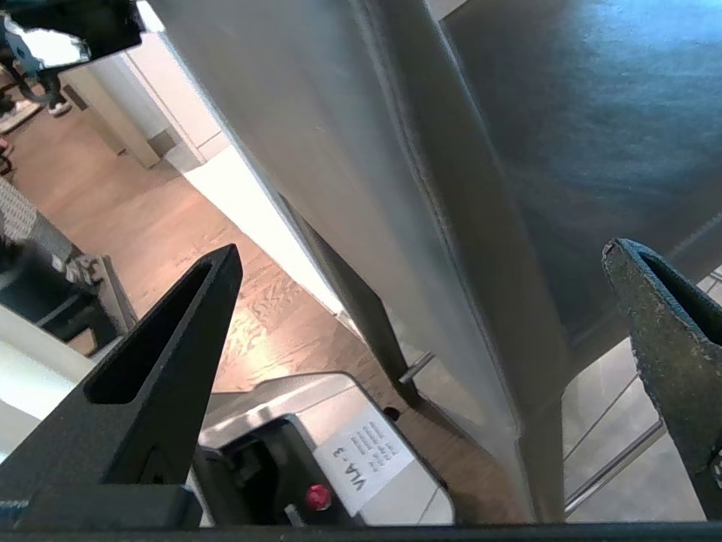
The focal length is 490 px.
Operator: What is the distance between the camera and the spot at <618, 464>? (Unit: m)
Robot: About 0.706m.
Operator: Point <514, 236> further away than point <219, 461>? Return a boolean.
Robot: False
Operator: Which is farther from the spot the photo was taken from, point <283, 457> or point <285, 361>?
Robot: Point <285, 361>.
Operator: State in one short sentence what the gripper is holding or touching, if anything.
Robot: The gripper doesn't appear to be holding anything, as its black fingers are spread apart.
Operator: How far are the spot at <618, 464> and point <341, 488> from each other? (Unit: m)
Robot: About 0.430m.
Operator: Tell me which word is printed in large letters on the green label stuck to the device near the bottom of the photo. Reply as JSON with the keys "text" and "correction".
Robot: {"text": "VLA - 3", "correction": "The label is white, not green."}
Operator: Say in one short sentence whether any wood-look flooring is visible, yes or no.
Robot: Yes, there is brown wood-look flooring in view.
